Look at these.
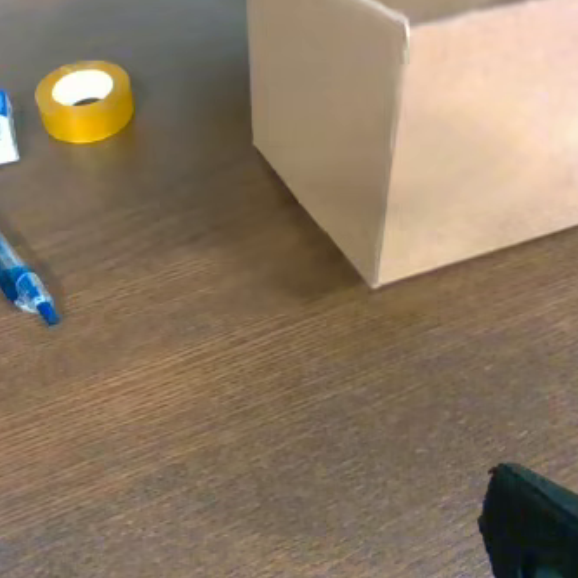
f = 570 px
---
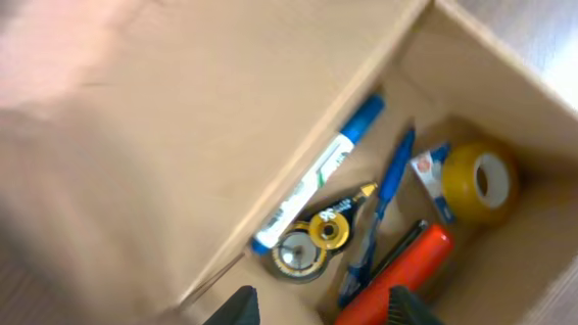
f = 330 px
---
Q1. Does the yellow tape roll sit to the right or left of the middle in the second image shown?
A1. Right.

